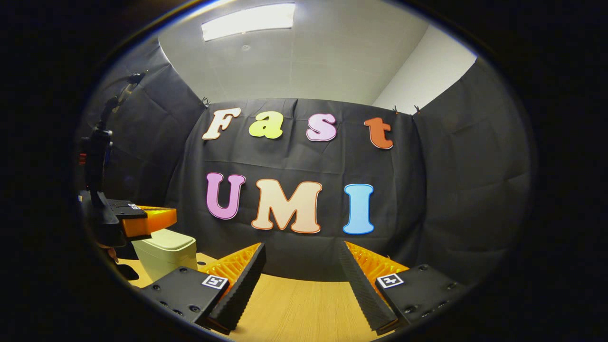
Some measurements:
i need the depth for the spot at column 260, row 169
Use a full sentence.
In this image, the depth of the spot at column 260, row 169 is roughly 88.3cm.

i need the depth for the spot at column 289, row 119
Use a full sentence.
In this image, the depth of the spot at column 289, row 119 is roughly 102.3cm.

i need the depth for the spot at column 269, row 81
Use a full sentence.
In this image, the depth of the spot at column 269, row 81 is roughly 245.6cm.

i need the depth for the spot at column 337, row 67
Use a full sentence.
In this image, the depth of the spot at column 337, row 67 is roughly 199.0cm.

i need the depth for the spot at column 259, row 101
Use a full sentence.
In this image, the depth of the spot at column 259, row 101 is roughly 114.4cm.

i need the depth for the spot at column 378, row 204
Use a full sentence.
In this image, the depth of the spot at column 378, row 204 is roughly 77.3cm.

